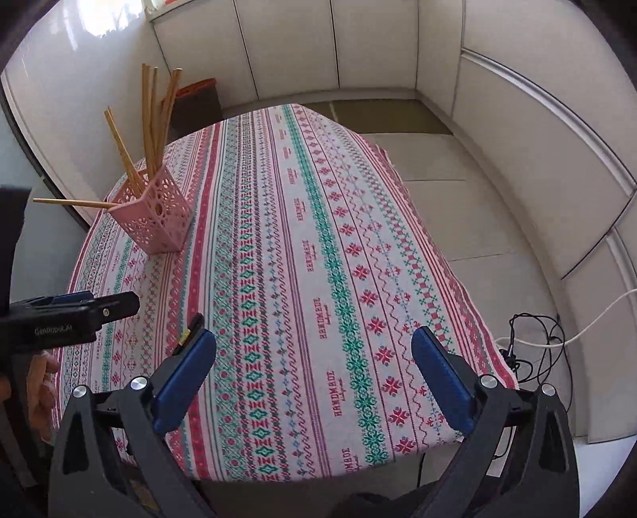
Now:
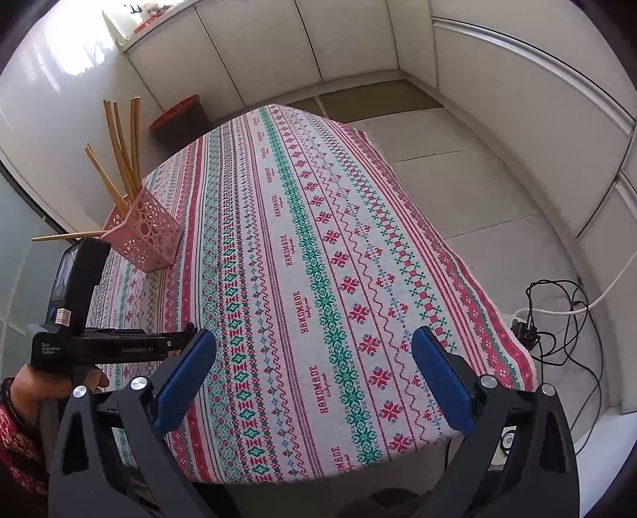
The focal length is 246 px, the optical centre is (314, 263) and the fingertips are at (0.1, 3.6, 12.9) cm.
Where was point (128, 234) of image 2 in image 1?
[140, 212]
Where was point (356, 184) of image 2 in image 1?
[379, 202]
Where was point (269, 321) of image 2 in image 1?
[287, 323]
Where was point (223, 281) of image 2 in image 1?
[238, 276]
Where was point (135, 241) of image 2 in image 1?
[146, 220]
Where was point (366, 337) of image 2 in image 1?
[382, 348]
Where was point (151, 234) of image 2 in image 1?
[164, 215]
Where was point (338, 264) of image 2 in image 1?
[359, 277]
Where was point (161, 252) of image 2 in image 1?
[170, 236]
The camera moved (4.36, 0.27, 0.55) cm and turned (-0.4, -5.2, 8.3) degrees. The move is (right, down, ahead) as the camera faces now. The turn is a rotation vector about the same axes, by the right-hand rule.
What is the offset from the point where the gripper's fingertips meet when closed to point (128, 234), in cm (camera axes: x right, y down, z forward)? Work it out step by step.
Same point in image 1: (140, 212)
Lens distortion: too large to triangulate
Depth ≈ 22.7 cm
Right of the camera ≈ -21.9 cm
Down from the camera ≈ -3.4 cm
Offset = (right, down, depth) - fingertips = (-21.9, -3.4, 22.7) - (0.1, 3.6, 12.9) = (-22.0, -7.0, 9.8) cm
If I closed now, would that point be between the fingertips? no
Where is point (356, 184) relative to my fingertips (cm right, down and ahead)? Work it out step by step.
Same point in image 1: (379, 202)
Lens distortion: small
Without the rotation = (379, 202) rotated by (0.4, 5.2, -8.3) degrees = (394, 188)
Shift in x = 394 - 356 = 38 px
Pixels from centre = 394 - 314 = 80 px
Depth = (focal length × move right - pixels from centre × move ahead) / shift = (246 × 4.36 - 80 × 0.55) / 38 = (1072.56 - 44) / 38 = 1028.56 / 38 = 27.1 cm
Right of the camera ≈ 4.8 cm
Down from the camera ≈ -9.1 cm
Offset = (right, down, depth) - fingertips = (4.8, -9.1, 27.1) - (0.1, 3.6, 12.9) = (4.7, -12.7, 14.2) cm
If I closed now, would that point be between the fingertips? no
